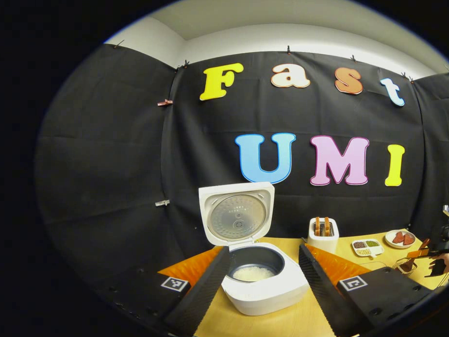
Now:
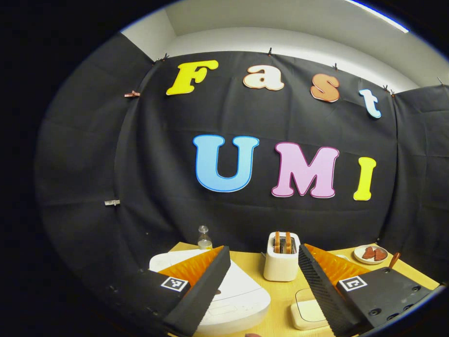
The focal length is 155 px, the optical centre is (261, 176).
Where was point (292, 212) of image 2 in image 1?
[330, 199]
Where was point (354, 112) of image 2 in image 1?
[379, 102]
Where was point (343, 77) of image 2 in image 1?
[363, 68]
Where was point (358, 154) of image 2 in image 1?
[387, 141]
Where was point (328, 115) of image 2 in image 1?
[355, 107]
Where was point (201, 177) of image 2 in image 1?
[246, 173]
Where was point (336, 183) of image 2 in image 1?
[368, 171]
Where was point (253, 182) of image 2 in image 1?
[293, 174]
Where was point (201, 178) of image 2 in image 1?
[246, 173]
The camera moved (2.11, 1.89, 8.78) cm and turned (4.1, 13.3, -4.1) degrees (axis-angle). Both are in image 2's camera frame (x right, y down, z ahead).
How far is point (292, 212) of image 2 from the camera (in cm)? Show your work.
Match in image 1: (330, 199)
Lens distortion: too large to triangulate
Depth by eye ≈ 75.7 cm
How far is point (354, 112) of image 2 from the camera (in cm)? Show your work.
Match in image 1: (379, 102)
Lens distortion: too large to triangulate
Depth by eye ≈ 72.0 cm
